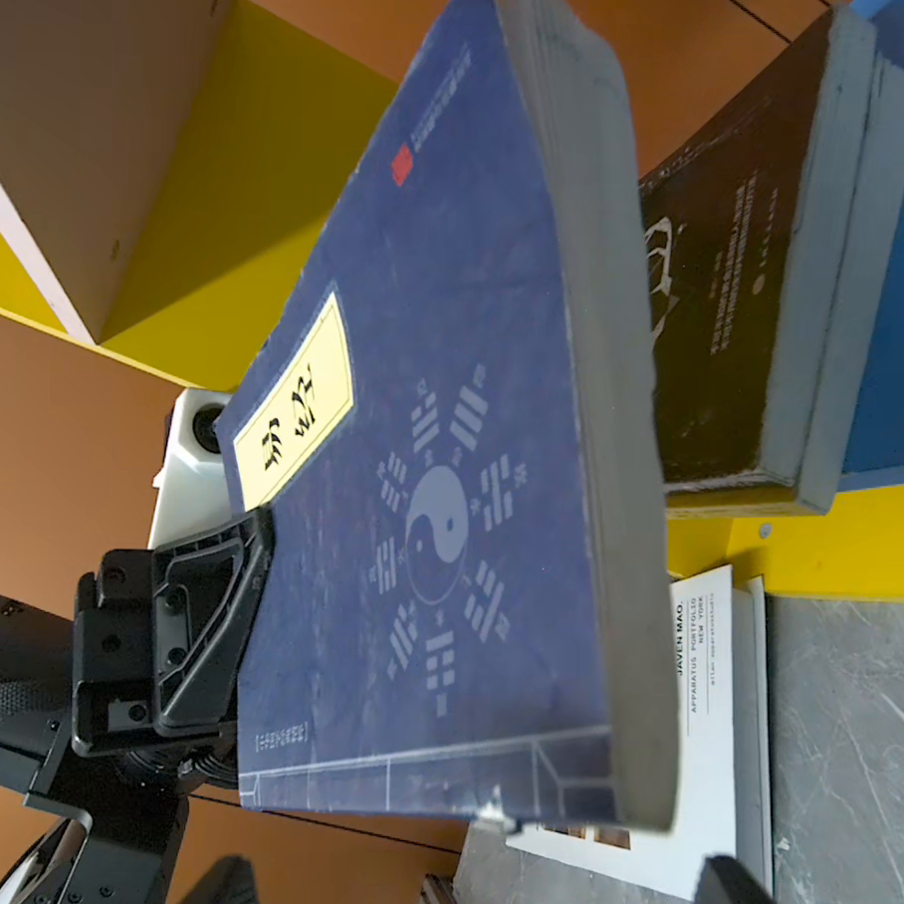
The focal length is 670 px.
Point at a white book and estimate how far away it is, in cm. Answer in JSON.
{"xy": [723, 813], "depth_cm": 35.6}
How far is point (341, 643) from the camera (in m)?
0.161
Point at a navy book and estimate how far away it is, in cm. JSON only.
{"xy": [437, 419], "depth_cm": 12.6}
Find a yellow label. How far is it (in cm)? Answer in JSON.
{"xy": [311, 398], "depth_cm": 18.7}
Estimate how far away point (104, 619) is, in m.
0.252
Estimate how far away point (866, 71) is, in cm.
21.4
